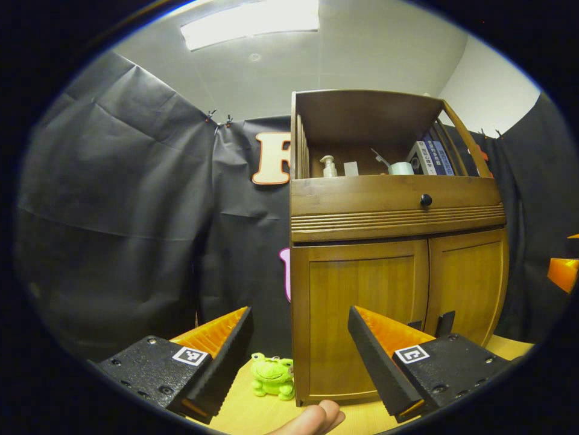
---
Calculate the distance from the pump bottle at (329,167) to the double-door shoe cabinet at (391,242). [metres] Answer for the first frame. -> 0.344
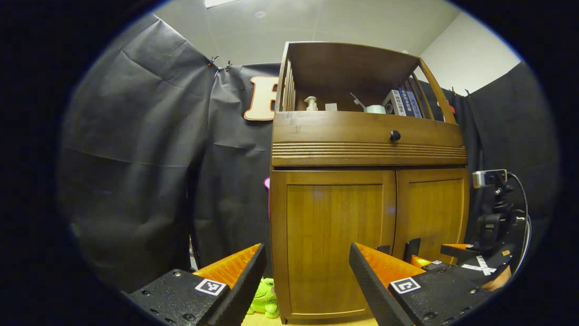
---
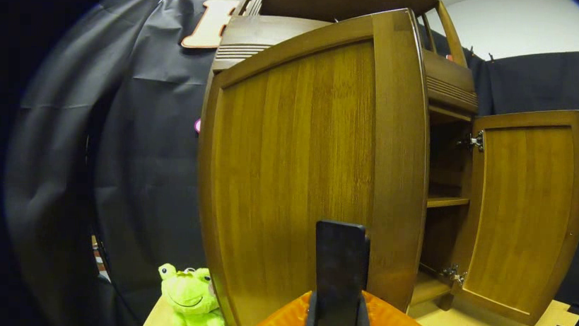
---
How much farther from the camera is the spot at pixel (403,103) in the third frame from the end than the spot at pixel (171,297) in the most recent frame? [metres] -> 0.148
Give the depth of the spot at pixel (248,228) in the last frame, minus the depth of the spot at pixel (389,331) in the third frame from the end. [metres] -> 0.125
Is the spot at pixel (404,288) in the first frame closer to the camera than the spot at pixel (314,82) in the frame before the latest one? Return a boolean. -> True
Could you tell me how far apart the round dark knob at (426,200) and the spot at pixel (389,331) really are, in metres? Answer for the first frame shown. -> 0.314
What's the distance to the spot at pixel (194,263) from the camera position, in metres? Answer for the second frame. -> 0.493
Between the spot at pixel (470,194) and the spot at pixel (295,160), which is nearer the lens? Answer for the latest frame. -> spot at pixel (295,160)
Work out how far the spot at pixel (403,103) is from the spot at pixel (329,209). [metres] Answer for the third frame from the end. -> 0.572
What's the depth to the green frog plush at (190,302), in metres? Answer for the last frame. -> 0.340
